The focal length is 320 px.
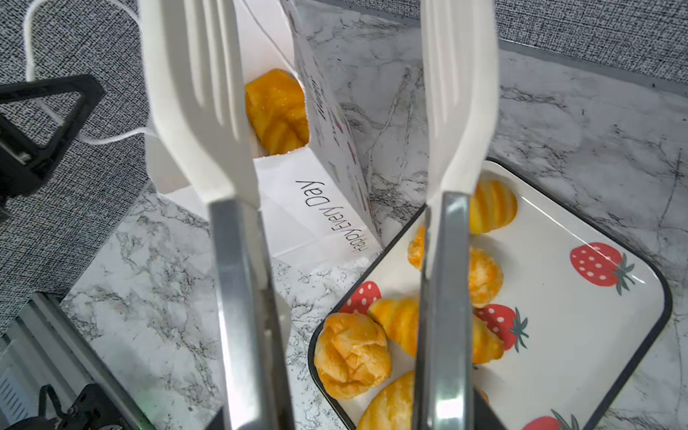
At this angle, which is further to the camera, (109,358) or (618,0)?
(109,358)

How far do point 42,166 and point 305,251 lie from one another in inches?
8.86

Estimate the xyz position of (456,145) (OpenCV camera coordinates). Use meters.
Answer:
(0.023, -0.014, 0.065)

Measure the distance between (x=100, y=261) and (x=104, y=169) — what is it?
15.4 centimetres

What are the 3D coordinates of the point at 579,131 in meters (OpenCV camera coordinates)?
(0.325, -0.107, 0.421)

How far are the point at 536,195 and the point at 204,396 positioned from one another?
50.1 centimetres

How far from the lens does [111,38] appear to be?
20.88 inches

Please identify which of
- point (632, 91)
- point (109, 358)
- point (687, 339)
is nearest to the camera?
point (687, 339)

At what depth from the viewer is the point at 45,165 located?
228 millimetres

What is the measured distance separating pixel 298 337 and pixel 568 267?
34.7cm

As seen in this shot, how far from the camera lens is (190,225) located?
557 millimetres

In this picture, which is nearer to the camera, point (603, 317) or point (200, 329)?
point (603, 317)

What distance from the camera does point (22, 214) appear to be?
0.54 meters

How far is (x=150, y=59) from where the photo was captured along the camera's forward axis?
0.07 metres

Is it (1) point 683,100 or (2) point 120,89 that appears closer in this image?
(1) point 683,100

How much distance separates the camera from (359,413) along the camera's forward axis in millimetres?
392

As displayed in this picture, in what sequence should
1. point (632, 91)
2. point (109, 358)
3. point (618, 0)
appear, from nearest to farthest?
1. point (618, 0)
2. point (632, 91)
3. point (109, 358)

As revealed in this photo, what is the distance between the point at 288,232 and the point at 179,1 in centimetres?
25.2

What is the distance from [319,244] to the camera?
14.28 inches

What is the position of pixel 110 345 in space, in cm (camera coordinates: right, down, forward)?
(-35.3, 18.3, 52.5)

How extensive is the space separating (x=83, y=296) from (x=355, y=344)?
0.49 m

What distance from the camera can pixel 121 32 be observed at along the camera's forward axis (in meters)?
0.54

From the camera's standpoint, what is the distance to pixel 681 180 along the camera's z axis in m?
0.37
